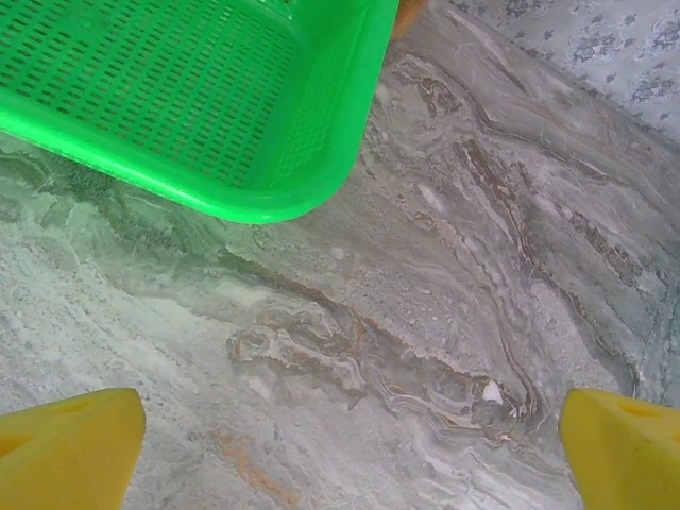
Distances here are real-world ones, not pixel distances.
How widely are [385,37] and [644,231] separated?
441mm

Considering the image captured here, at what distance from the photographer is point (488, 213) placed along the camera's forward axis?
16.20 inches

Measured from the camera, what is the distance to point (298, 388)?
11.29 inches

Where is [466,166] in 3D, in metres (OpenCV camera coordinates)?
(0.122, -0.089, 0.417)

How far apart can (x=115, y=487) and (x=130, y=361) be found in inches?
7.25

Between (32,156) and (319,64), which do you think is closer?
(32,156)

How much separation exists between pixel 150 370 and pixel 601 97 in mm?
639

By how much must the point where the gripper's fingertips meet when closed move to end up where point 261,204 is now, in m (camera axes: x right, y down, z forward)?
(-0.043, -0.060, 0.114)

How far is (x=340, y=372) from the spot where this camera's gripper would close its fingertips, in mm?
216

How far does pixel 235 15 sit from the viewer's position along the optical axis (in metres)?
0.34

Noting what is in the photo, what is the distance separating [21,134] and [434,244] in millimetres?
296

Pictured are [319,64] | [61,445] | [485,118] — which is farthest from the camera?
[485,118]

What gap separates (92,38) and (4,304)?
0.19 meters

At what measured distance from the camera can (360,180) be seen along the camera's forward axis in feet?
1.17

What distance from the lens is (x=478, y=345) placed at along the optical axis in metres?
0.36

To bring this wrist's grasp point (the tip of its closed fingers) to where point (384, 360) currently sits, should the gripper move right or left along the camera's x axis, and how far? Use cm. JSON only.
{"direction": "right", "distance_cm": 2.8}

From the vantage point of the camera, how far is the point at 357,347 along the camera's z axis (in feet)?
1.03

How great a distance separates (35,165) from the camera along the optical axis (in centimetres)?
25.6

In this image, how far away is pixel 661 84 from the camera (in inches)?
21.83

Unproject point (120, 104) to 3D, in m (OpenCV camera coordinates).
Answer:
(-0.153, -0.103, 0.281)

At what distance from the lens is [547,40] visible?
0.53m

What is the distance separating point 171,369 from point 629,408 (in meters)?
0.24

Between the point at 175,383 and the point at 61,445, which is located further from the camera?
the point at 175,383

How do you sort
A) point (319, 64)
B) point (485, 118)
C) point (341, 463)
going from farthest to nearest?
point (485, 118) → point (319, 64) → point (341, 463)

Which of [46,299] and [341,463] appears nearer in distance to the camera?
[46,299]

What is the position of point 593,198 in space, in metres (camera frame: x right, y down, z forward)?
(0.296, -0.069, 0.493)

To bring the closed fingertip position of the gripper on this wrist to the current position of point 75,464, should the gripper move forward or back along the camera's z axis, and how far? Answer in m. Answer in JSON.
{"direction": "back", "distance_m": 0.020}
